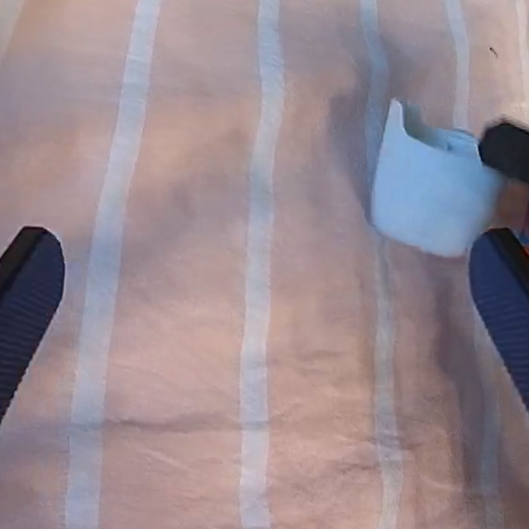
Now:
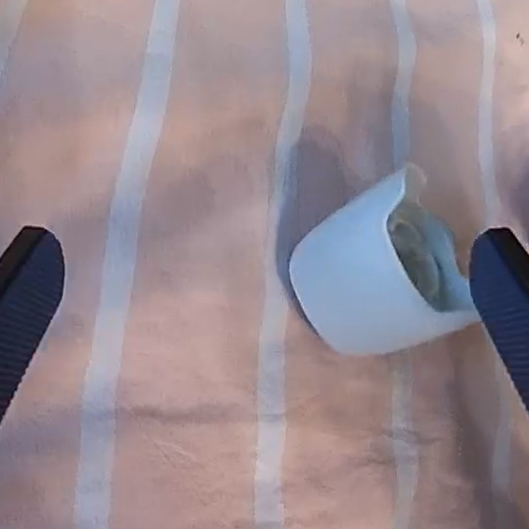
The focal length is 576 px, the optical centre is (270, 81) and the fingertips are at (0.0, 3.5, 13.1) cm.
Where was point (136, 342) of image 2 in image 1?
[120, 356]
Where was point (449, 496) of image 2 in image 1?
[437, 499]
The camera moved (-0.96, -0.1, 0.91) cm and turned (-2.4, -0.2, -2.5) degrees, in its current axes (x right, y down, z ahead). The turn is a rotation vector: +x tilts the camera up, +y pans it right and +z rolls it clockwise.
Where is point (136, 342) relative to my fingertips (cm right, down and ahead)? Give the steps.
Same point in image 1: (120, 356)
Lens distortion: too large to triangulate
Depth by eye ≈ 15.0 cm
Right of the camera ≈ -3.8 cm
Down from the camera ≈ 7.5 cm
From the fingertips = (right, down, depth) − fingertips = (-3.8, 7.5, 15.0) − (0.0, 3.5, 13.1) = (-3.8, 4.0, 1.9) cm
Is that point where the fingertips would close? no
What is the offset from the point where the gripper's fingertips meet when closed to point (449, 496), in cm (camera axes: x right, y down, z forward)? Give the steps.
Same point in image 1: (437, 499)
Lens distortion: too large to triangulate
Depth by eye ≈ 16.6 cm
Right of the camera ≈ 6.7 cm
Down from the camera ≈ 15.6 cm
From the fingertips = (right, down, depth) − fingertips = (6.7, 15.6, 16.6) − (0.0, 3.5, 13.1) = (6.7, 12.1, 3.5) cm
Is that point where the fingertips would close? no
